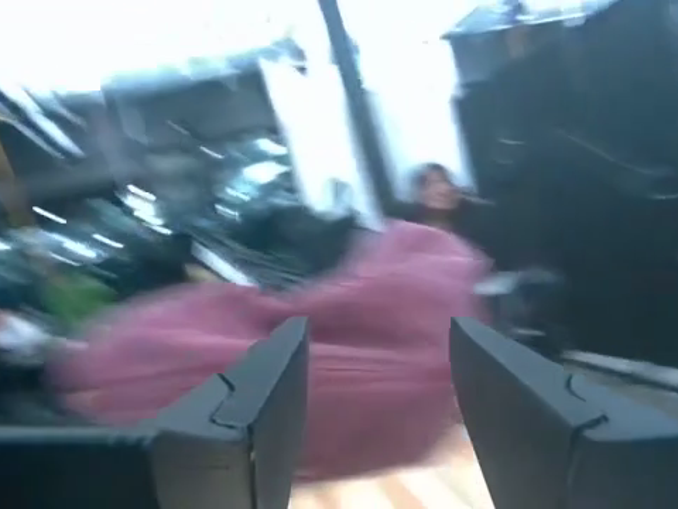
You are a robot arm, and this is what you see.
The spot at (634, 317) lies at roughly 226 centimeters from the camera.
Of the spot at (122, 202) and the spot at (616, 222), the one nearer the lens is the spot at (616, 222).
Looking through the camera, the spot at (232, 127) is about 422 centimeters away.
The real-world distance between the spot at (616, 222) and the spot at (122, 202) is approximately 384 centimeters.
The spot at (232, 127) and the spot at (639, 349) sit about 357 centimeters from each other.
The spot at (639, 349) has a depth from the camera of 230 centimeters.
The distance from the camera to the spot at (199, 194) is 421 centimeters.
From the lens, the spot at (44, 316) is about 384 centimeters away.
